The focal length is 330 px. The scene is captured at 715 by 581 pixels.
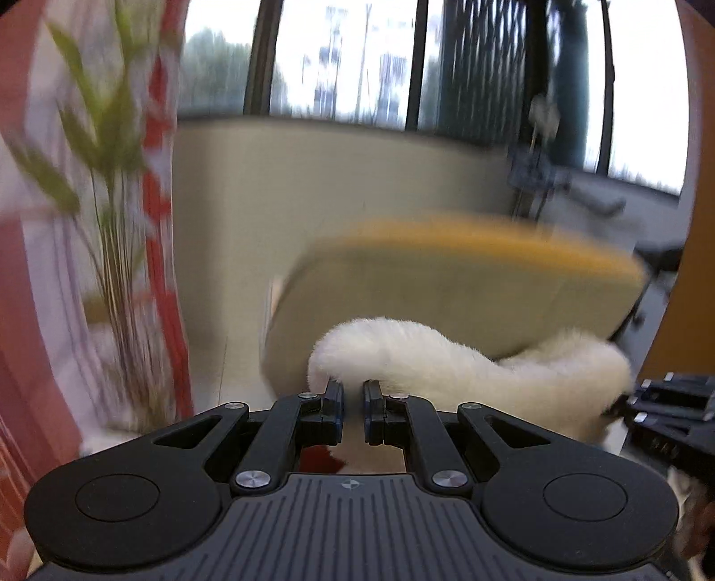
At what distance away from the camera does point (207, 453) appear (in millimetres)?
66

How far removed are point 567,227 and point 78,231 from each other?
5.424 feet

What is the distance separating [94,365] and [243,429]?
461 mm

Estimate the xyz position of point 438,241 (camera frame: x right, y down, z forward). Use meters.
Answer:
(0.059, -0.042, 0.221)

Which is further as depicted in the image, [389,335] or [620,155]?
[620,155]

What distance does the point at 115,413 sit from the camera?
16.92 inches

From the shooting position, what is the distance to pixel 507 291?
242 millimetres

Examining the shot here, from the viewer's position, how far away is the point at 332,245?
226 millimetres

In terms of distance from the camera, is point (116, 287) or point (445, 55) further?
point (445, 55)

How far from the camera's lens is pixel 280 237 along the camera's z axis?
1.441 meters

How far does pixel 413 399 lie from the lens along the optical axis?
0.337ft

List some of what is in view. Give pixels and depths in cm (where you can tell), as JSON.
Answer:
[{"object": "tall green plant", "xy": [112, 233], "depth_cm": 40.4}, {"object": "red-and-white curtain", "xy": [27, 313]}, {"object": "white fluffy soft cloth", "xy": [474, 371]}]

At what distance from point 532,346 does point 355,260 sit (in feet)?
0.647

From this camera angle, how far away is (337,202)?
4.742ft

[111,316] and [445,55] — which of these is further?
[445,55]

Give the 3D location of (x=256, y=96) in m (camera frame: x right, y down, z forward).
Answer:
(-0.442, -0.953, 1.286)

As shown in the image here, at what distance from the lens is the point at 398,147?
1419 mm

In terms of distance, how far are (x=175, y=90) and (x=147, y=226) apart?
28.2 cm
